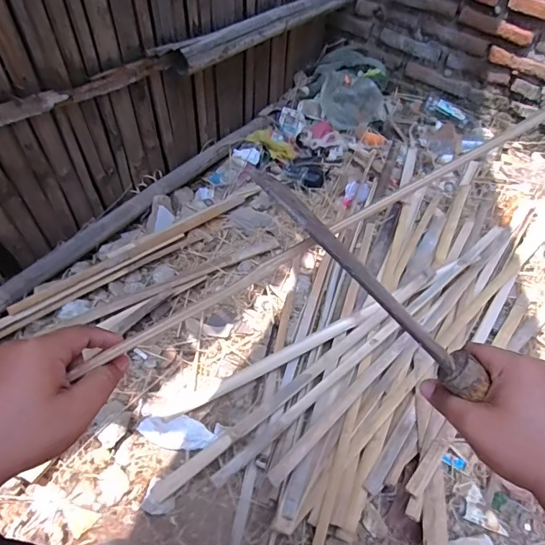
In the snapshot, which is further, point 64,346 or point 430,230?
point 430,230

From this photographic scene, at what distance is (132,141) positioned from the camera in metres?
0.988

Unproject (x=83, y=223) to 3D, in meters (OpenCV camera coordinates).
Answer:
(-0.423, -0.110, 0.983)

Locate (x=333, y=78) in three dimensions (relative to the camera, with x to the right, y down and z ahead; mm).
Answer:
(191, -605, 1370)

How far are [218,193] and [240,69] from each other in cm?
34.4

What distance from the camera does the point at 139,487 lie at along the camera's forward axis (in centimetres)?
71.9

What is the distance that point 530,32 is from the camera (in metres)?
1.193

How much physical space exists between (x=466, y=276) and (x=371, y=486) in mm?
489

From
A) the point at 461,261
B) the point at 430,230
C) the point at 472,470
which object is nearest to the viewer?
the point at 472,470

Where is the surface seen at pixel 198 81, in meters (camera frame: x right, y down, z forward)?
(-0.181, -0.469, 1.081)

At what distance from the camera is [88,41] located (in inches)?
31.87

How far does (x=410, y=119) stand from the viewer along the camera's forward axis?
54.26 inches

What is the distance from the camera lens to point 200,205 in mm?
1100

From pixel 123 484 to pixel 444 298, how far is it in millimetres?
703

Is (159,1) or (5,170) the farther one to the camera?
(159,1)

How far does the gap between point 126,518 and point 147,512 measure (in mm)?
35

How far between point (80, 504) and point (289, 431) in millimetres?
351

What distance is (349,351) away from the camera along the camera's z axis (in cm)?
83.7

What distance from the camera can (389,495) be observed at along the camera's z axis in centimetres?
73.2

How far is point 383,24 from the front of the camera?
142.9 cm

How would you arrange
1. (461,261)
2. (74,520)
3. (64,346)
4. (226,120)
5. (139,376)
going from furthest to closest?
(226,120) → (461,261) → (139,376) → (74,520) → (64,346)

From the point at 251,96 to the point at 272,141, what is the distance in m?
0.150

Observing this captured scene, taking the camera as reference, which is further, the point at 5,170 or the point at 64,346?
the point at 5,170
